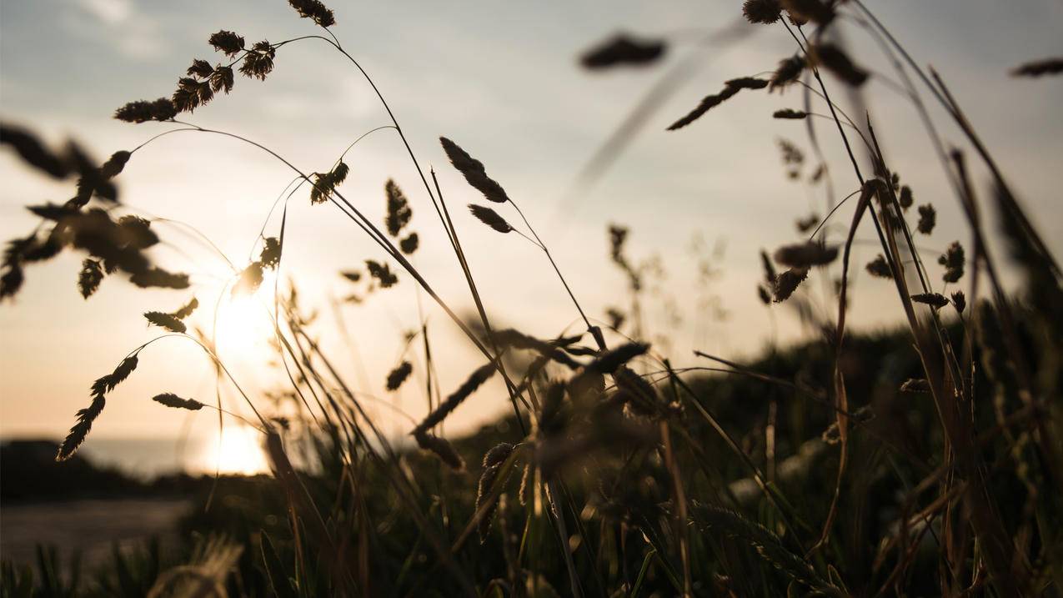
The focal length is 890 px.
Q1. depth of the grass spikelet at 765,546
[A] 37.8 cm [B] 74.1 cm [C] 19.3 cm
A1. [A]

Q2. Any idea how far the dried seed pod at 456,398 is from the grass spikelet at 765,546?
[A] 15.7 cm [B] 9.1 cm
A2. [A]

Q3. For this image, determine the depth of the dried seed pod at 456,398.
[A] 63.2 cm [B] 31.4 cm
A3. [B]

